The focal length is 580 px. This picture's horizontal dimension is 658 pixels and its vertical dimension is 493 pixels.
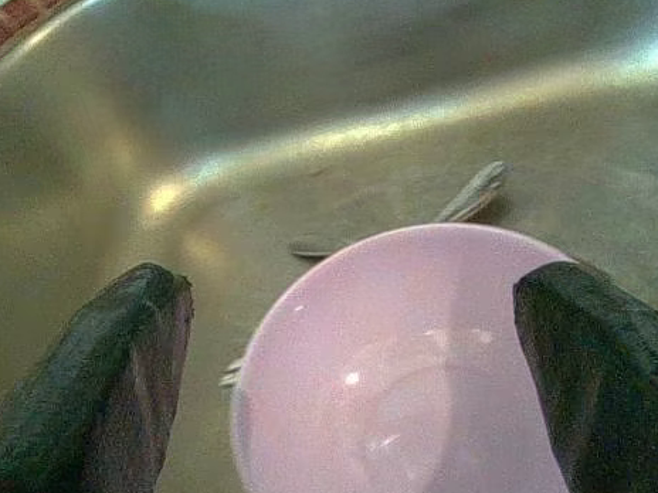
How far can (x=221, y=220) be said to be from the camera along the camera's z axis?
372mm

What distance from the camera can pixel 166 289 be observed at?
0.292 feet

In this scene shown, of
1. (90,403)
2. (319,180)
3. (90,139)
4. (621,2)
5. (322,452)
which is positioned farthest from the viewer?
(319,180)

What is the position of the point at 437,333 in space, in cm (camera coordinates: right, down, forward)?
(4.3, 3.4, 22.6)

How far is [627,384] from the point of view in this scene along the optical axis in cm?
6.9

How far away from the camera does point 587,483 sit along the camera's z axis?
78 millimetres

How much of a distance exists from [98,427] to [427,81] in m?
0.31

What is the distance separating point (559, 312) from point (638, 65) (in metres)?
0.28

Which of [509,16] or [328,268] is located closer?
[328,268]

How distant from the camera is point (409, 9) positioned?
303 millimetres

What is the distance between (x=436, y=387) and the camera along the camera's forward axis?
21.8 cm

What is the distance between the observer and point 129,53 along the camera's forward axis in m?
0.32

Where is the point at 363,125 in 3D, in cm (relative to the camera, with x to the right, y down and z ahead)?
(2.1, -7.6, 35.8)

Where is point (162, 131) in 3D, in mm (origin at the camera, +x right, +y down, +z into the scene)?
(-105, -72, 353)

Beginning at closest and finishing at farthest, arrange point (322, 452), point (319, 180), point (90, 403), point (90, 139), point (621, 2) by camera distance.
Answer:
point (90, 403)
point (322, 452)
point (621, 2)
point (90, 139)
point (319, 180)

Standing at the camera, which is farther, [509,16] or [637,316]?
[509,16]

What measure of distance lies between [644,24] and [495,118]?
0.09 m

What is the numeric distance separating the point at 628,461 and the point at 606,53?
0.30 m

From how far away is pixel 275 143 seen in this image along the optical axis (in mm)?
371

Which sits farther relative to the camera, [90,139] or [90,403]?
[90,139]

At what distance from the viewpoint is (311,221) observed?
1.158 feet

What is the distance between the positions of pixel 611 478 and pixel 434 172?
0.28 metres

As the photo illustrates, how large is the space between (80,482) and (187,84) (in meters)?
0.31
